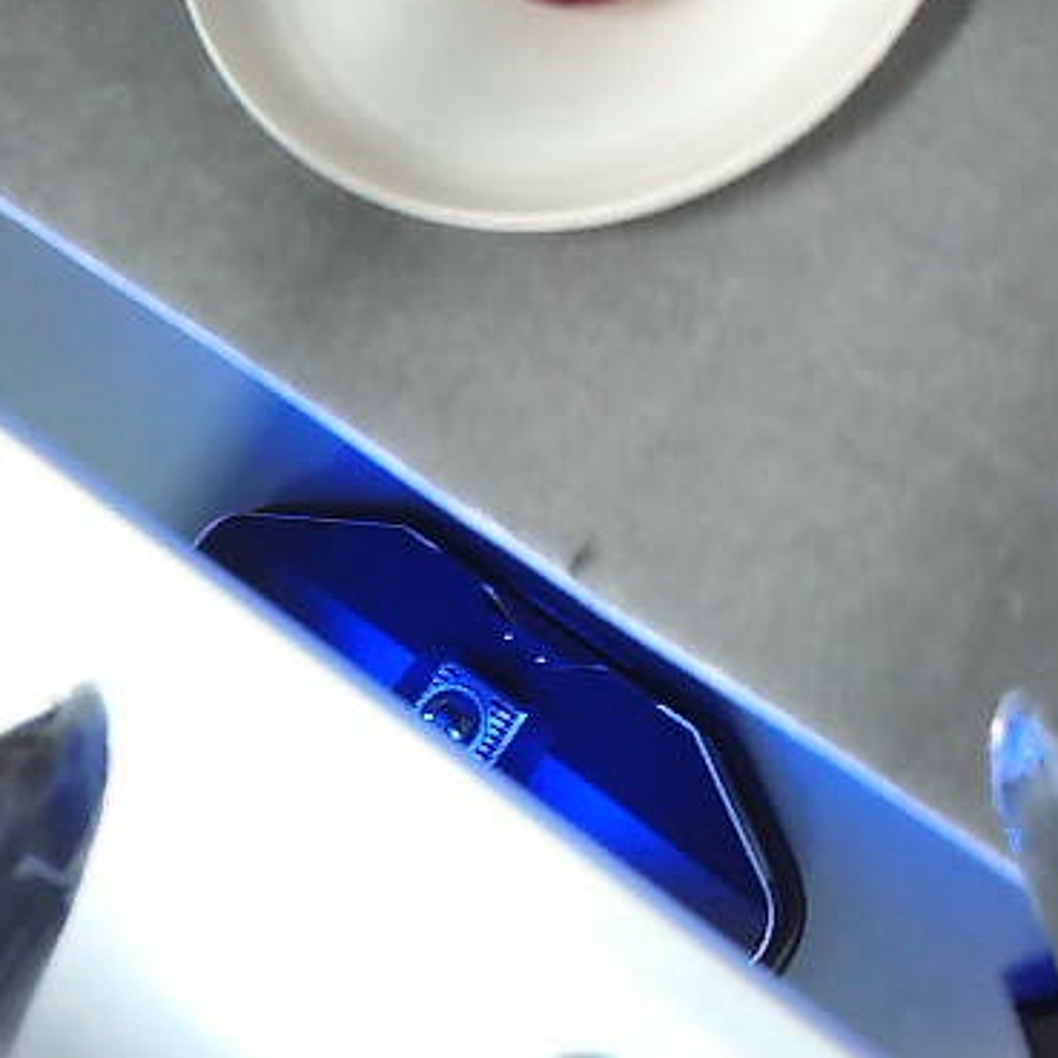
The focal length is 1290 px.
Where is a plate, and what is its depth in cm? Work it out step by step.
Position in the image: (471, 104)
Edges: (193, 14), (910, 14)
Span in pixels = 910 - 193 = 717 px
Real span: about 18.4 cm
Depth = focal length * real span / span in pixels = 1290 * 18.4 / 717 = 33.1 cm
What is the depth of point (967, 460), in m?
0.310
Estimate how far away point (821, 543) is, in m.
0.314
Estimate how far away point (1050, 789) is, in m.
0.120
